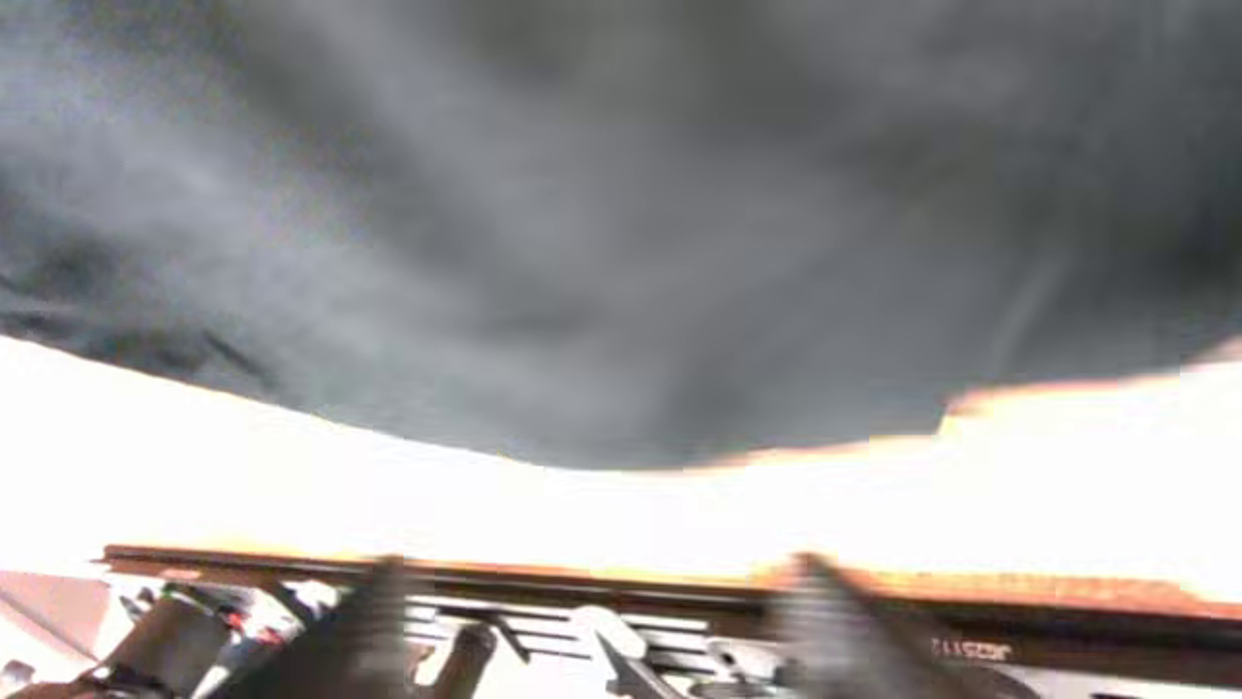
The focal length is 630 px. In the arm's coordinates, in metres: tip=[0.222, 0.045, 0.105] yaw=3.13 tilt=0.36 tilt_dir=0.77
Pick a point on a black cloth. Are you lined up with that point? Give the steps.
Black cloth: at (621, 214)
Going straight down, the gripper lands at: (723, 220)
Gap right in the image: about -0.031 m
Gap up in the image: about -0.003 m
Image right, in the arm's axes = (cos(yaw), sin(yaw)) = (cos(3.13), sin(3.13)) = (-1.000, 0.012)
Image up, in the arm's axes = (-sin(yaw), cos(yaw)) = (-0.012, -1.000)
Move = gap right * image right + gap up * image up = -0.031 * (-1.000, 0.012) + (-0.003) * (-0.012, -1.000) = (0.031, 0.003) m
New position = tip + move = (0.222, 0.045) + (0.031, 0.003) = (0.253, 0.048) m
Length of the move = sqrt(0.031^2 + 0.003^2) = 0.031 m
Lined up (within 0.02 m)? 0.031 >= 0.02, so no
